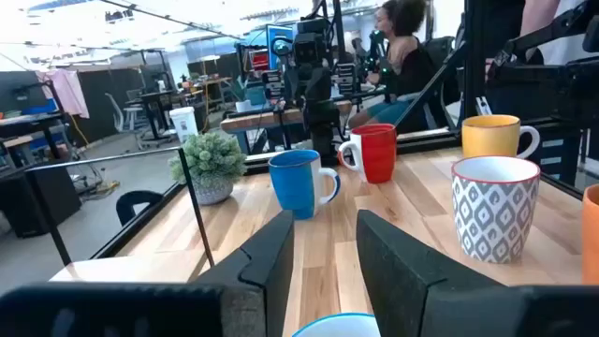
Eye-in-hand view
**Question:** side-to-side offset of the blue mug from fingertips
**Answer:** left: 1.7 centimetres

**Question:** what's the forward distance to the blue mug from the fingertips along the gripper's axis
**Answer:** 34.4 centimetres

